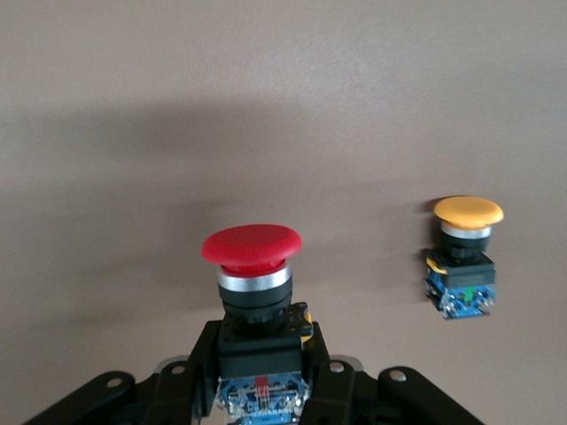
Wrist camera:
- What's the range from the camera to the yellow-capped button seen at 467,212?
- 205 millimetres.
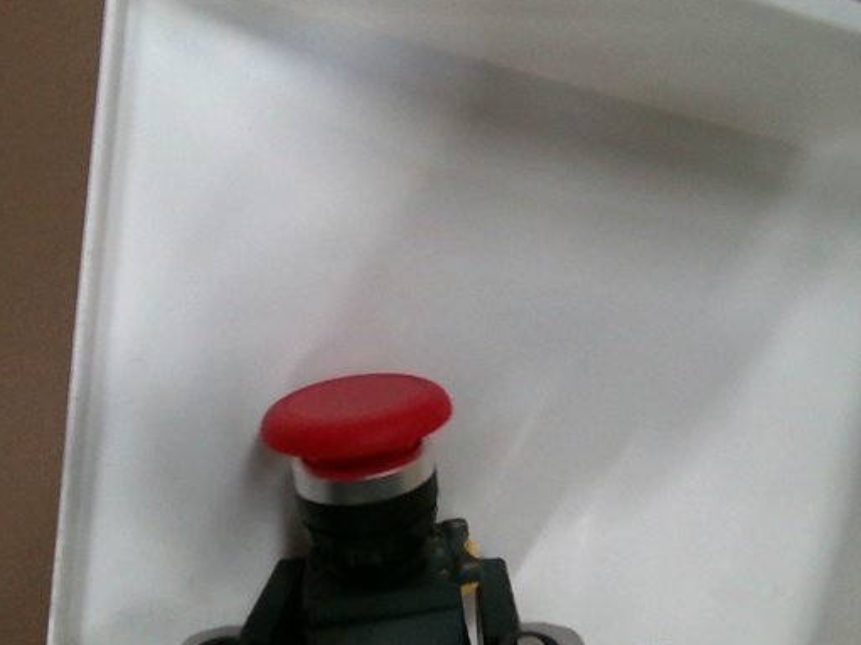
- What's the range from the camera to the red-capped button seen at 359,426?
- 125 millimetres.
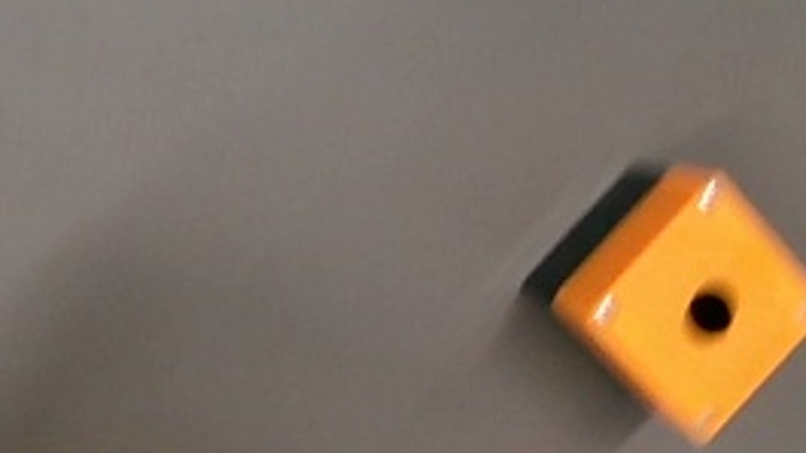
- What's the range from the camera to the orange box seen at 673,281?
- 443 millimetres.
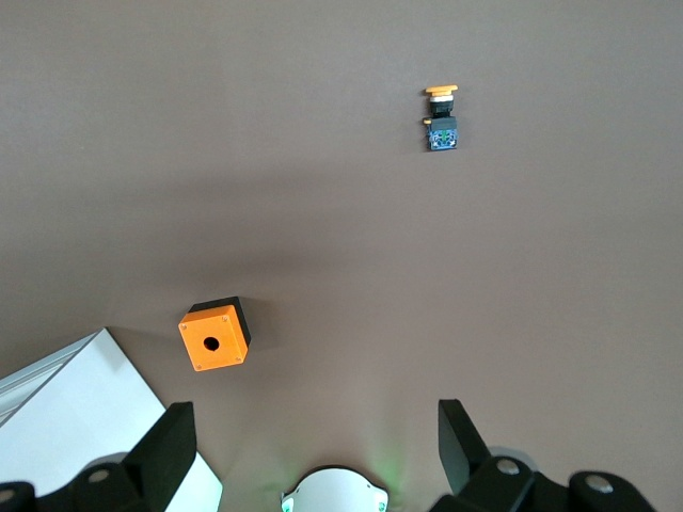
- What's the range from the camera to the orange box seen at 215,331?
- 564 millimetres.
